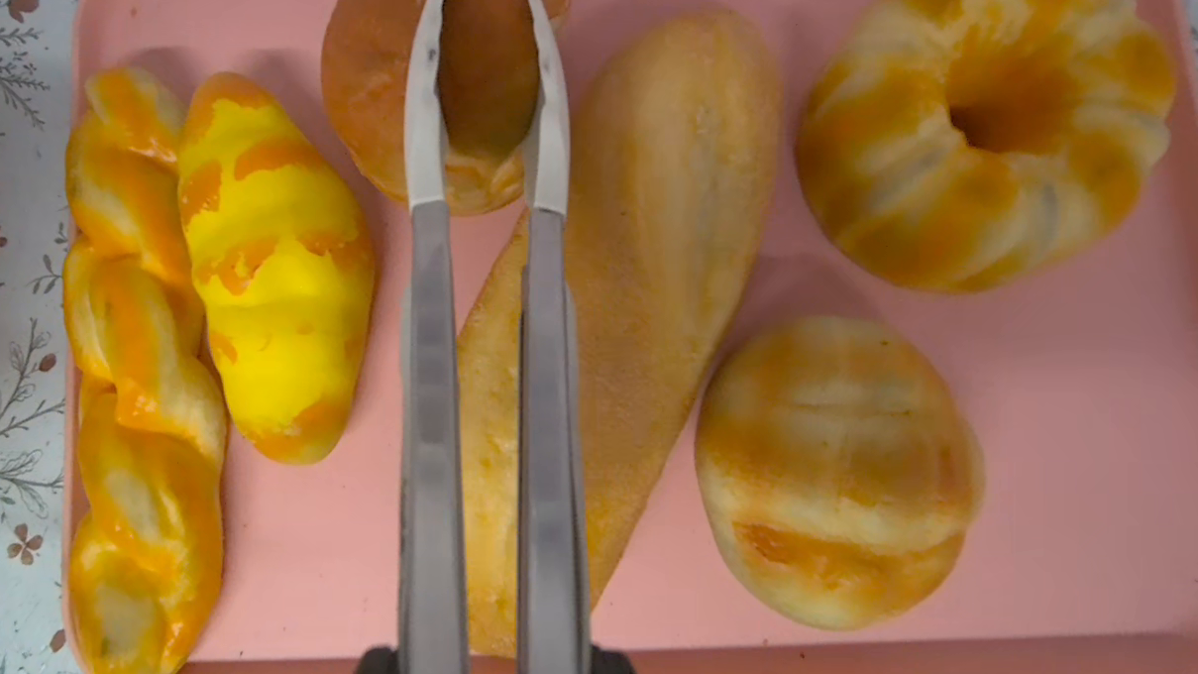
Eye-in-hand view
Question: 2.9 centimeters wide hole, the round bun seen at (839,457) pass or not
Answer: no

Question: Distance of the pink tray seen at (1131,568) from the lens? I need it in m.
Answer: 0.197

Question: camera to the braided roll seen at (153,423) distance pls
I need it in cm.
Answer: 22.2

